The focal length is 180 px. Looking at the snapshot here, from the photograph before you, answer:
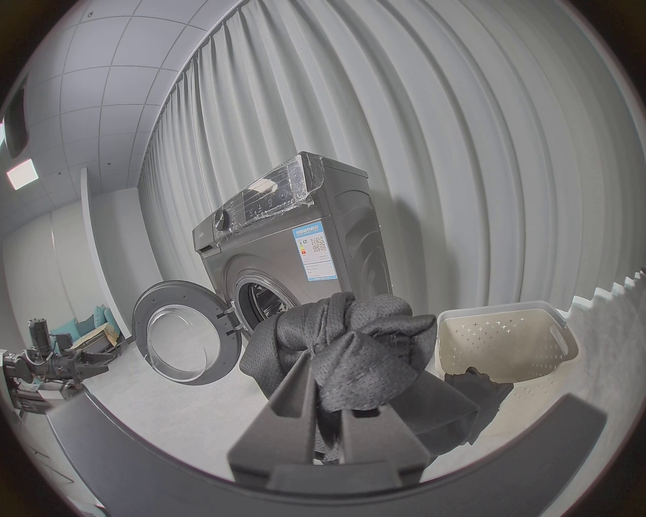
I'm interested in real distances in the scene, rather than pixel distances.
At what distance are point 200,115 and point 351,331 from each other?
1947mm

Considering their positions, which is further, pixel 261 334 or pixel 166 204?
pixel 166 204

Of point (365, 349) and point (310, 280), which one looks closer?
point (365, 349)

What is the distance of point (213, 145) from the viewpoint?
1057mm

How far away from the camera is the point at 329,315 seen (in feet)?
0.263

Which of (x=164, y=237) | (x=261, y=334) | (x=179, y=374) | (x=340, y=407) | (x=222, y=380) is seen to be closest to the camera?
(x=340, y=407)

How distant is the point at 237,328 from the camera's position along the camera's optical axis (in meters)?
0.607

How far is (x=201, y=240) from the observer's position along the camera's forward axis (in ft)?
1.768

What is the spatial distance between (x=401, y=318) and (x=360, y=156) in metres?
0.788

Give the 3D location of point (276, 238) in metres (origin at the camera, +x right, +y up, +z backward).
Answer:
(-0.098, 0.042, -0.359)

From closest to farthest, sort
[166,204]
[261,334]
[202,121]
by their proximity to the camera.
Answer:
1. [261,334]
2. [202,121]
3. [166,204]

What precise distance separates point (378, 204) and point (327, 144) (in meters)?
0.393

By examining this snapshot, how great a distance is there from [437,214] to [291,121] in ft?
2.899

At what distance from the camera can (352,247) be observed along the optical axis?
1.237ft

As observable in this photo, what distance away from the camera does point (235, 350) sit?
0.595 meters

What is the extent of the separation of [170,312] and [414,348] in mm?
752

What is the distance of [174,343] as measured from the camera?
50.4cm

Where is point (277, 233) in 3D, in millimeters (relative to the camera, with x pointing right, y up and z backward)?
(-96, 52, -354)

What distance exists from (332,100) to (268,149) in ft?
1.558

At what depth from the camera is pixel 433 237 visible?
26.87 inches

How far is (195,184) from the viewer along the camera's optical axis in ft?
4.233

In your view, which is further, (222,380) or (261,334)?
(222,380)

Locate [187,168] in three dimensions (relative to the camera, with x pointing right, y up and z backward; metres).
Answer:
(-1.320, 0.868, -1.311)
